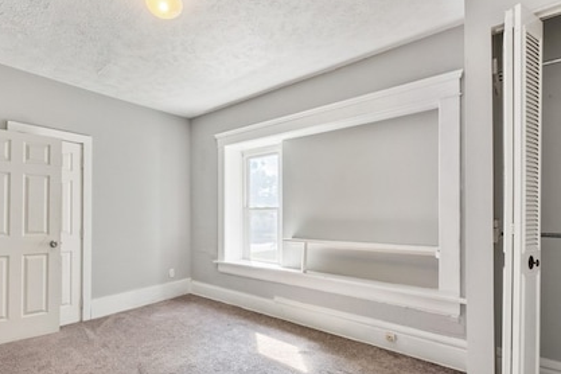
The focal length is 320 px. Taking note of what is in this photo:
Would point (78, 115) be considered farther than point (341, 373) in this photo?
Yes

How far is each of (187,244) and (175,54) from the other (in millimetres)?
2828

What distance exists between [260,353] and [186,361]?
65cm

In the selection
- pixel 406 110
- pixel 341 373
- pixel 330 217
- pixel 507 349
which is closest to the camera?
pixel 507 349

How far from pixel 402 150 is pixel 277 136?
1367 mm

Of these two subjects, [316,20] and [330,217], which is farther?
[330,217]

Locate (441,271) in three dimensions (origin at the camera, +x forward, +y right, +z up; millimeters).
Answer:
(2816, 1250, -689)

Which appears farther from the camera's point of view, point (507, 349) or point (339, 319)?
point (339, 319)

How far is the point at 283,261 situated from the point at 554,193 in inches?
98.1

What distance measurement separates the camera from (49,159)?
304 cm

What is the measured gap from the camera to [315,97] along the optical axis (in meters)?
3.64

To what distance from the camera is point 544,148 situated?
8.42 feet

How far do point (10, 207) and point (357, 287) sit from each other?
3480 millimetres

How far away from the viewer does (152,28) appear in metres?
2.50

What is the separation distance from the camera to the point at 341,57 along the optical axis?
326 centimetres

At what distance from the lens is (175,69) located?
10.5ft

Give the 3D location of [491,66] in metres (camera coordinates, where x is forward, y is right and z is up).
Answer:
(2.18, 1.20, 0.70)

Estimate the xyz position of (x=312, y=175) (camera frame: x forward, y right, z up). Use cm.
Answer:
(382, 32, 12)

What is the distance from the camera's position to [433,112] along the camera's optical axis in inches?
122

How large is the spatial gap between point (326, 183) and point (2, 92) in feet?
11.5

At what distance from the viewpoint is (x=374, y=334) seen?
310cm

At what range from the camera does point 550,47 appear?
8.66ft

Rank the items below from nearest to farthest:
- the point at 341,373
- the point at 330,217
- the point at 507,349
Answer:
the point at 507,349 → the point at 341,373 → the point at 330,217
